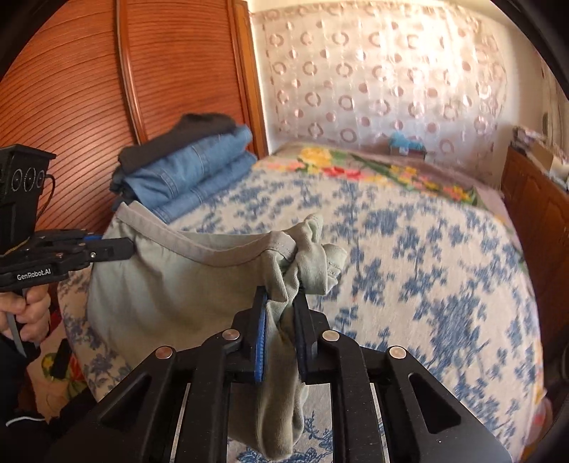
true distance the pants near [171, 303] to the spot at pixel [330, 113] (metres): 2.104
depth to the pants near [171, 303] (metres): 0.144
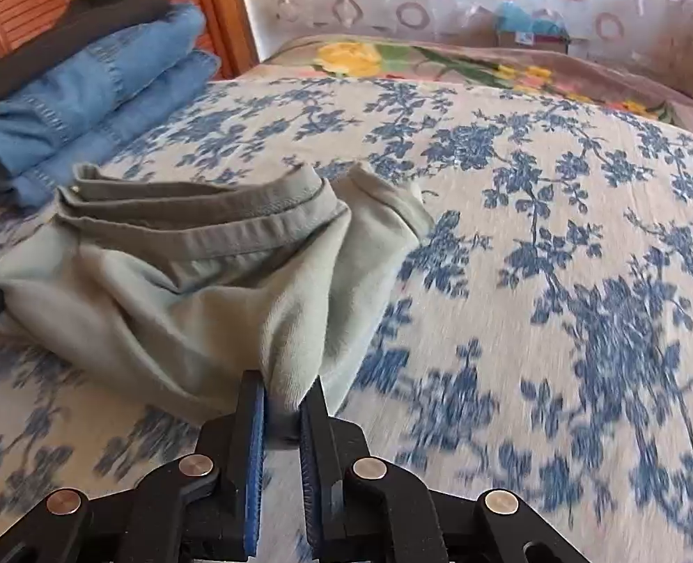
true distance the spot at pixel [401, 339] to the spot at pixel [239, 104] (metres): 0.302
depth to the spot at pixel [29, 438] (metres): 0.152
